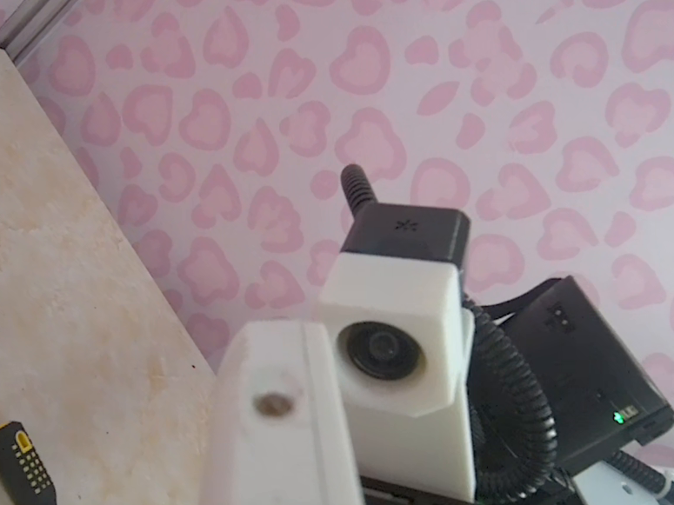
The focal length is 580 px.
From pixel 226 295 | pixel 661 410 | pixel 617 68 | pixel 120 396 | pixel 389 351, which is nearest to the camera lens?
pixel 389 351

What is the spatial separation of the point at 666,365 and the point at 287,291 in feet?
1.565

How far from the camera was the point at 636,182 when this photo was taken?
738 mm

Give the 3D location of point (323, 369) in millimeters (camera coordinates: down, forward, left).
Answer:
(14, 74, 2)

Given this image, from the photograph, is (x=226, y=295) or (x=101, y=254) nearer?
(x=101, y=254)

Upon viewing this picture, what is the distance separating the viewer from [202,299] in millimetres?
804

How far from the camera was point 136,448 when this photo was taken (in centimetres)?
52.8

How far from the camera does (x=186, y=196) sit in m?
0.785

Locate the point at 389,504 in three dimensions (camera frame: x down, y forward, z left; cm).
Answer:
(7.2, 17.4, -1.5)

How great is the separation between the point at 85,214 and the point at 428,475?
1.990ft

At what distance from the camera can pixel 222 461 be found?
0.193 ft

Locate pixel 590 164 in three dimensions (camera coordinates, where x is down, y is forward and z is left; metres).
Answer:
(-0.089, 0.739, -0.287)

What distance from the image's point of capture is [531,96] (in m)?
0.732

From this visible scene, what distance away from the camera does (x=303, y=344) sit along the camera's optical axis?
77 millimetres

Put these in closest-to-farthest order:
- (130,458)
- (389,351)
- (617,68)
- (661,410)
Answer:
(389,351) < (661,410) < (130,458) < (617,68)

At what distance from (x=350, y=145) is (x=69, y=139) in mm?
387

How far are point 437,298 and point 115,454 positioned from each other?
1.504 feet

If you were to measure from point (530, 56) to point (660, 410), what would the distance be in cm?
57.4

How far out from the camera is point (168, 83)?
76.6 centimetres

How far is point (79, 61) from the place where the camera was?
0.769 metres

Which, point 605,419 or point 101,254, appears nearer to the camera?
point 605,419

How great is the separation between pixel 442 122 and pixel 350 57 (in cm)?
13.2
